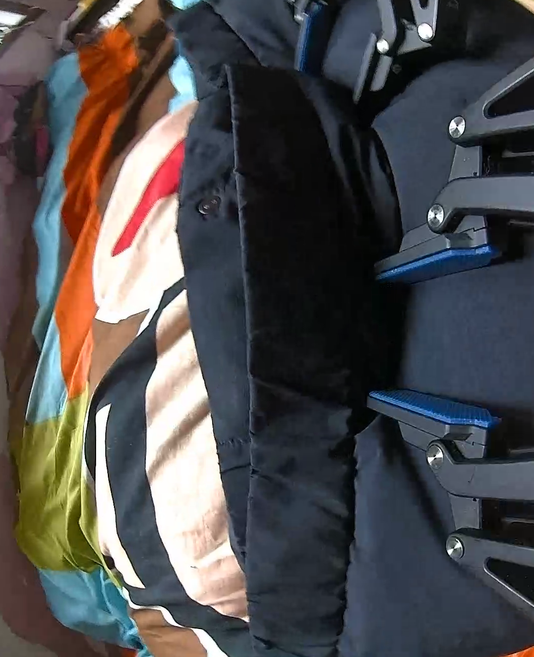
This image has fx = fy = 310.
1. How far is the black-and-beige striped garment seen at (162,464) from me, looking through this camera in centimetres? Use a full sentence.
The range from the camera to the black-and-beige striped garment seen at (162,464) is 20.0 centimetres.
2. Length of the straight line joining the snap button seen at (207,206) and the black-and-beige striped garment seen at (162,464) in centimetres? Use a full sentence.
The snap button seen at (207,206) and the black-and-beige striped garment seen at (162,464) are 17.2 centimetres apart.
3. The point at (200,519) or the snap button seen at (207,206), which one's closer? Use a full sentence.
In this photo, of the snap button seen at (207,206) and the point at (200,519), the one closer to the camera is the snap button seen at (207,206).
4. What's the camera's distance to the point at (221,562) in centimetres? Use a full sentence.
In this image, the depth of the point at (221,562) is roughly 16.8 centimetres.
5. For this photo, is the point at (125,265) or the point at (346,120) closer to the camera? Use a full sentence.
Between the point at (125,265) and the point at (346,120), the one closer to the camera is the point at (346,120).
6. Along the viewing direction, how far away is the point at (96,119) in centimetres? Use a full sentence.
The depth of the point at (96,119) is 43.7 centimetres.
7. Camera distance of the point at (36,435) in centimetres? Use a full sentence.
Measured from the camera, the point at (36,435) is 41.5 centimetres away.
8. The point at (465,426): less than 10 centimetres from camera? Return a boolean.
true
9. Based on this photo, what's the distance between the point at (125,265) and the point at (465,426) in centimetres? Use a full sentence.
The Euclidean distance from the point at (125,265) to the point at (465,426) measures 33.3 centimetres.
